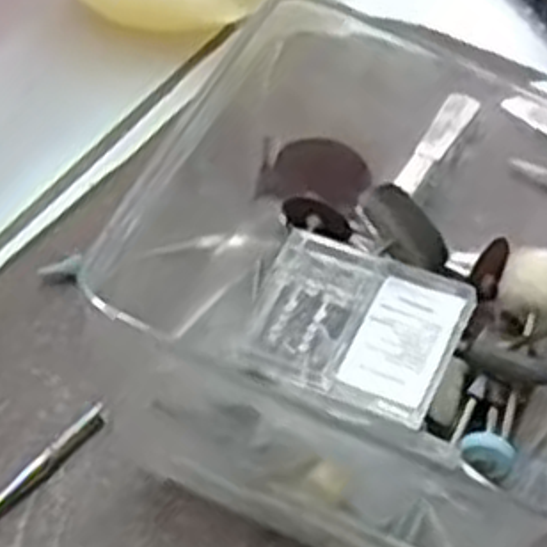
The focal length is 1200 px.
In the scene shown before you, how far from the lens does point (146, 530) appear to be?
0.871 ft

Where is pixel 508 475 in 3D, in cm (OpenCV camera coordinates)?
(5.1, 4.4, 25.8)

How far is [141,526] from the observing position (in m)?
0.267

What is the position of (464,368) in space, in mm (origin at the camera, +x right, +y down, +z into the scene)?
(42, 21, 261)

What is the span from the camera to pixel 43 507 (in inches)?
10.69

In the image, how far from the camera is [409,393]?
0.823 ft

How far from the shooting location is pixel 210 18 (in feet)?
1.218

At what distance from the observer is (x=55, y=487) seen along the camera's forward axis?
27.5 centimetres

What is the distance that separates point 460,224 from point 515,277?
0.058 m

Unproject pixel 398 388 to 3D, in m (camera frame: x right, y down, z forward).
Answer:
(0.026, 0.024, 0.252)

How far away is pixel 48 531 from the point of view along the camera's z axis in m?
0.268

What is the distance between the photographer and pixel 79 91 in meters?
0.370

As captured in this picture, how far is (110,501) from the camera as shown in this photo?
0.887 ft

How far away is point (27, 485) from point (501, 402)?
11.0 cm
